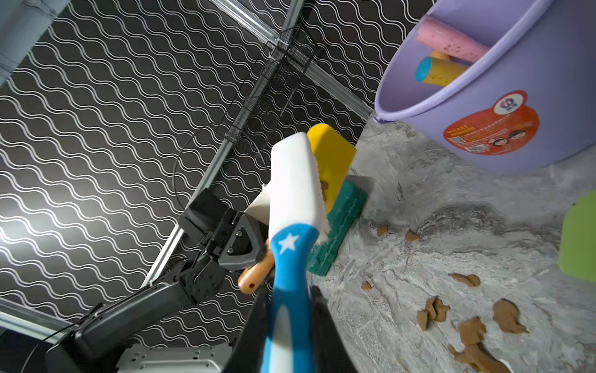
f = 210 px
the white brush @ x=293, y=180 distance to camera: 14 centimetres.
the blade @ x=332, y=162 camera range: 21 centimetres.
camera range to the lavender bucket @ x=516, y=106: 20 centimetres.
